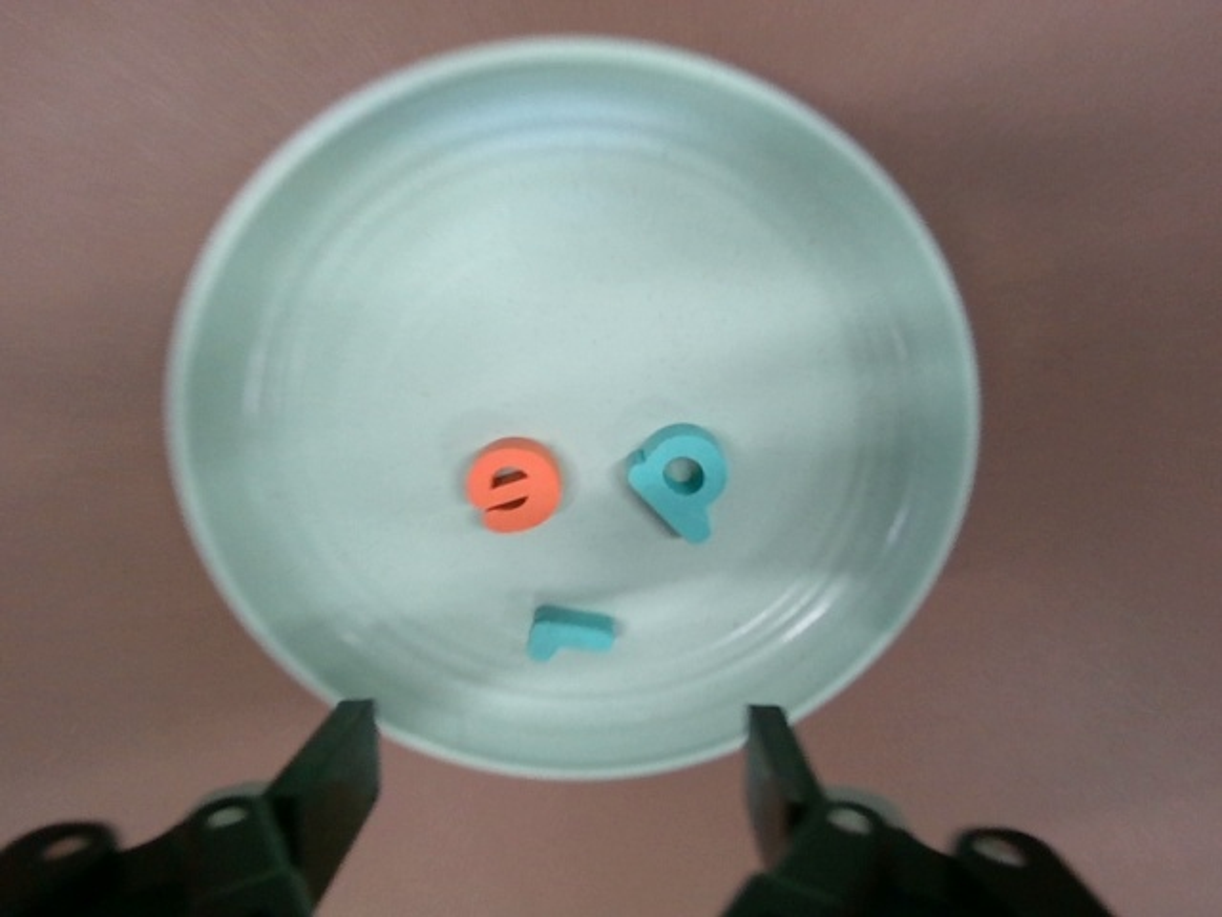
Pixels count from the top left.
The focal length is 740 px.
**Question:** The round pale mint-green plate less wide than 10 centimetres? True or false?
**Answer:** false

**Question:** Estimate depth: the round pale mint-green plate. (Unit: centimetres)
**Answer:** approx. 18.3 centimetres

